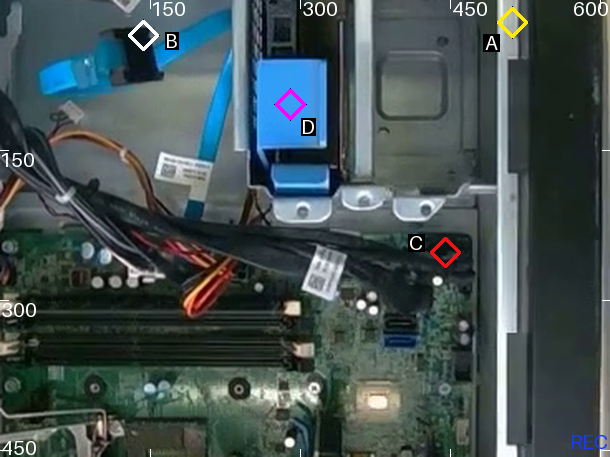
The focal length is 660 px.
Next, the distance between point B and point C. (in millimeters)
200 millimetres
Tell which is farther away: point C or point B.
point C
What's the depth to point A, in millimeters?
178 millimetres
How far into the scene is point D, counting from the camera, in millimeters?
194 millimetres
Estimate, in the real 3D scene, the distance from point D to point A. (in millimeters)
67 millimetres
